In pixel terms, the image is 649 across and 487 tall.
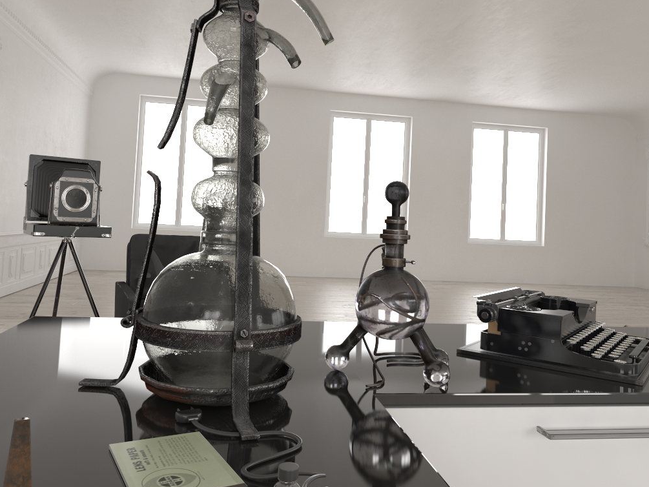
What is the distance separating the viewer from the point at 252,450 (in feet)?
2.00

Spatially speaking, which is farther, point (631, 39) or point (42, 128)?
point (42, 128)

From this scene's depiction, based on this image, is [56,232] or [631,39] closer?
[56,232]

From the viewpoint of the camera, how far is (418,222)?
475 inches

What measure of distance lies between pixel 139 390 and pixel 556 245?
42.6 ft

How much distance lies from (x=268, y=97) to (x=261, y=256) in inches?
127

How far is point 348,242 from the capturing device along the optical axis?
38.8 feet

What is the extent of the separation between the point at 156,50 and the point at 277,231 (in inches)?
165

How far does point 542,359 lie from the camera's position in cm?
105

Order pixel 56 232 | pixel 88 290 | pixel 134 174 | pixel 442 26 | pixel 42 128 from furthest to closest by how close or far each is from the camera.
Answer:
pixel 134 174 > pixel 42 128 > pixel 442 26 > pixel 88 290 > pixel 56 232

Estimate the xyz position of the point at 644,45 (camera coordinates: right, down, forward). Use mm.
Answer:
(4503, -2776, 7806)

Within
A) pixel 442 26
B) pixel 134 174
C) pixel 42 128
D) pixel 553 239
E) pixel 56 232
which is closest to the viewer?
pixel 56 232

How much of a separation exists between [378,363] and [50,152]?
892 centimetres

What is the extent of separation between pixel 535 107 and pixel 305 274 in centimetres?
611

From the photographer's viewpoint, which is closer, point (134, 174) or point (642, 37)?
point (642, 37)

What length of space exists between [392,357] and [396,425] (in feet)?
1.16

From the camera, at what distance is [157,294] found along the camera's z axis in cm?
74

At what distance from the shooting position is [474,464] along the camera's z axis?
859 millimetres

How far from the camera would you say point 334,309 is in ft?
24.5

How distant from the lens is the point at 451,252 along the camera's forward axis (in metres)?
12.2

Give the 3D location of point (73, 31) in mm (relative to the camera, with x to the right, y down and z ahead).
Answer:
(-3754, -3162, 8334)

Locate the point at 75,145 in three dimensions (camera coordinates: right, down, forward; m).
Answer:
(-4.40, -1.74, 9.99)

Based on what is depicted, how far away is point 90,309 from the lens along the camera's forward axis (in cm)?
664
